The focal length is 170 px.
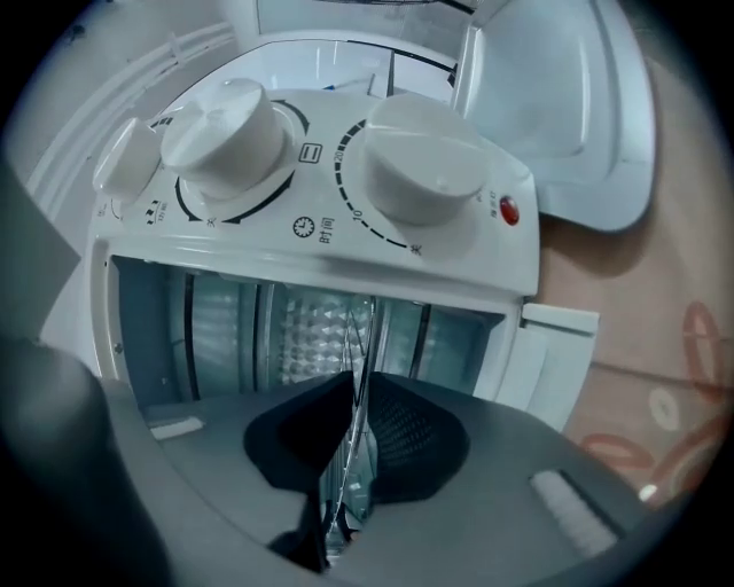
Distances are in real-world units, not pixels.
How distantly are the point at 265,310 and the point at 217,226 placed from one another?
0.250 m

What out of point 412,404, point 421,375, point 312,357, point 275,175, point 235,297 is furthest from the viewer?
point 312,357

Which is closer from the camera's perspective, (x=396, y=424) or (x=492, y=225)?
(x=492, y=225)

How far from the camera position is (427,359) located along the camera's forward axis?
0.122 metres

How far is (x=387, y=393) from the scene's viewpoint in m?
0.083

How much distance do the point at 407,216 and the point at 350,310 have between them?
0.837 ft

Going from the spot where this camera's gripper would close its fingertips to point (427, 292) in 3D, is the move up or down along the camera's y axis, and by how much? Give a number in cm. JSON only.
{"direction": "up", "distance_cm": 5.2}

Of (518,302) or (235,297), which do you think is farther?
(235,297)

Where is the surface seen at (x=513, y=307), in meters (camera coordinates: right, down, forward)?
(0.065, 0.008, 0.063)

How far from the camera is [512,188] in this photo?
0.179 feet

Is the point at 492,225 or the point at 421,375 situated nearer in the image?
the point at 492,225

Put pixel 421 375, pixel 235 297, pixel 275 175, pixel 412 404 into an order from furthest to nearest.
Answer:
pixel 235 297, pixel 421 375, pixel 412 404, pixel 275 175

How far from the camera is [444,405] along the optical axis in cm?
6.1

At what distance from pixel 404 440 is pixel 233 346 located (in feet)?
0.943

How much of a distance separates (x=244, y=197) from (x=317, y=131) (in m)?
0.031

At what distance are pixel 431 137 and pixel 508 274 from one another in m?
0.056

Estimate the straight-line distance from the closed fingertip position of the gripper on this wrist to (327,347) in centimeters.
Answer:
20.8

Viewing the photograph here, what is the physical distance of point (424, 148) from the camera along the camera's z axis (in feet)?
0.108

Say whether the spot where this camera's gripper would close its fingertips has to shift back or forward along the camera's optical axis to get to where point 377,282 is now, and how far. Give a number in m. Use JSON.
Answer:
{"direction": "back", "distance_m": 0.053}

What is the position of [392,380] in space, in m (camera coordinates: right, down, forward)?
(0.016, 0.050, 0.088)

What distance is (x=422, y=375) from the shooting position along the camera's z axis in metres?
0.125

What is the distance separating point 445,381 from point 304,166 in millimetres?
151

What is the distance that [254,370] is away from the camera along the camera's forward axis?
0.803 feet

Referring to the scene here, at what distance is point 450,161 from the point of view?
0.034 meters

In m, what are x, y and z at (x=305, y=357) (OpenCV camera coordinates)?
(-0.106, 0.124, 0.295)

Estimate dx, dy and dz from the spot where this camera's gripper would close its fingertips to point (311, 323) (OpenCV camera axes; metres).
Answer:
(-0.085, 0.008, 0.184)

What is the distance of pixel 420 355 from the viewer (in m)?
0.127
